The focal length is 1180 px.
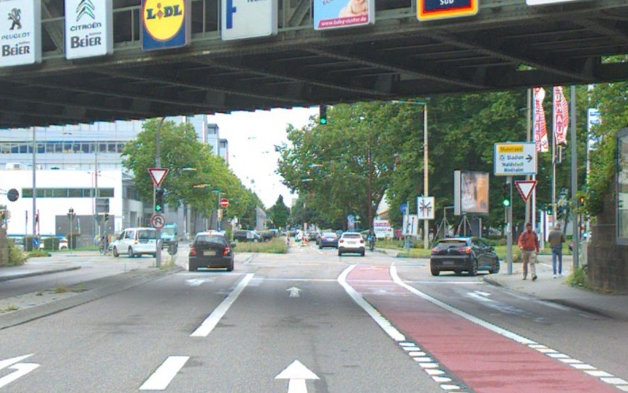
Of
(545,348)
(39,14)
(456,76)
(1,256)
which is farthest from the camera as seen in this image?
(1,256)

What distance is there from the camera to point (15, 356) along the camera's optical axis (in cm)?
1453

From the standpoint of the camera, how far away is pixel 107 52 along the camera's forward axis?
25.7m

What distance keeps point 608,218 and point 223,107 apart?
1178 centimetres

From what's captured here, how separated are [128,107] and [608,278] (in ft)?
49.8

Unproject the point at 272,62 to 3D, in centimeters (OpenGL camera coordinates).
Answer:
(-96, 299, -2766)

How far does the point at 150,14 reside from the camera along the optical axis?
82.5ft

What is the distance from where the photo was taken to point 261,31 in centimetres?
2338

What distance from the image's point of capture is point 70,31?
26.3 metres

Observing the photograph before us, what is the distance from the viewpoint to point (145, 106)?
37163 millimetres

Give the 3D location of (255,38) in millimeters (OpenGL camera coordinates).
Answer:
(-1165, 2990, -23501)

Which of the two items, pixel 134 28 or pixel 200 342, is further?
pixel 134 28

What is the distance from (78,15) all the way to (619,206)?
15663 millimetres

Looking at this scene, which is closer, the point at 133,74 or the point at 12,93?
the point at 133,74

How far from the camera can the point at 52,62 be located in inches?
1066

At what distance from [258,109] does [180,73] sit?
243 inches

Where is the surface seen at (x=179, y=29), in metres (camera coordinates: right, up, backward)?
(-2.80, 3.31, -24.64)

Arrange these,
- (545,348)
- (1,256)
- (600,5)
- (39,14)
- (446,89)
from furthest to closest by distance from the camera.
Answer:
(1,256) → (446,89) → (39,14) → (600,5) → (545,348)

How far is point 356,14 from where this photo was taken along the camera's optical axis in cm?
2218

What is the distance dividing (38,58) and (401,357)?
47.9 ft

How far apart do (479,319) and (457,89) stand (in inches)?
401

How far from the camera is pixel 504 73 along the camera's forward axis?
30873 millimetres
